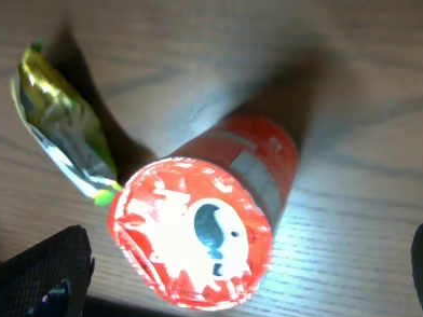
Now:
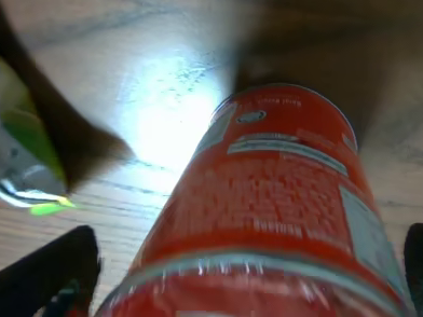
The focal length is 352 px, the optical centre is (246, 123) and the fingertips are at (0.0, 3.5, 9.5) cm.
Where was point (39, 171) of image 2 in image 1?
[102, 166]
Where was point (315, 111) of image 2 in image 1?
[258, 124]
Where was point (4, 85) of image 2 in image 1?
[87, 117]
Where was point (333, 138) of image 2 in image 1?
[262, 136]
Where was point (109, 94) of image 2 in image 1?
[146, 123]
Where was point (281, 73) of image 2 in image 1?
[249, 107]
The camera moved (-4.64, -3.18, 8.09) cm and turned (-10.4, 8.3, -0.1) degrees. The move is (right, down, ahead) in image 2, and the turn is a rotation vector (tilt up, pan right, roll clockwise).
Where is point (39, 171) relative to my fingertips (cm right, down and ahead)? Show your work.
Match in image 1: (102, 166)
Lens distortion: small
With the camera's turn undone = (102, 166) rotated by (10.4, -8.3, 0.1) degrees = (39, 102)
Disparity in y = 102 - 171 = -69 px
Pixels from centre = 102 - 123 = -21 px
Depth = (focal length * move down - pixels from centre * move ahead) / disparity = (352 * (-3.18) - (-21) * 8.09) / (-69) = (-1119.36 - (-169.89)) / (-69) = -949.47 / (-69) = 13.8 cm
Right of the camera = (x - centre x) * depth / focal length = (39 - 246) * 13.8 / 352 = -8.1 cm
Down from the camera = (y - centre y) * depth / focal length = (171 - 123) * 13.8 / 352 = 1.9 cm
From the fingertips = (right, down, depth) - fingertips = (-8.1, 1.9, 13.8) - (0.0, 3.5, 9.5) = (-8.1, -1.6, 4.3) cm
Between the fingers? no
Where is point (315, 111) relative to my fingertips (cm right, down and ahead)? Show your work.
Match in image 1: (258, 124)
Lens distortion: small
With the camera's turn undone = (258, 124) rotated by (10.4, -8.3, 0.1) degrees = (207, 59)
Disparity in x = 207 - 315 = -108 px
Pixels from centre = 207 - 246 = -39 px
Depth = (focal length * move right - pixels from centre * move ahead) / disparity = (352 * (-4.64) - (-39) * 8.09) / (-108) = (-1633.28 - (-315.51)) / (-108) = -1317.77 / (-108) = 12.2 cm
Right of the camera = (x - centre x) * depth / focal length = (315 - 246) * 12.2 / 352 = 2.4 cm
Down from the camera = (y - centre y) * depth / focal length = (111 - 123) * 12.2 / 352 = -0.4 cm
From the fingertips = (right, down, depth) - fingertips = (2.4, -0.4, 12.2) - (0.0, 3.5, 9.5) = (2.4, -3.9, 2.7) cm
Between the fingers? no
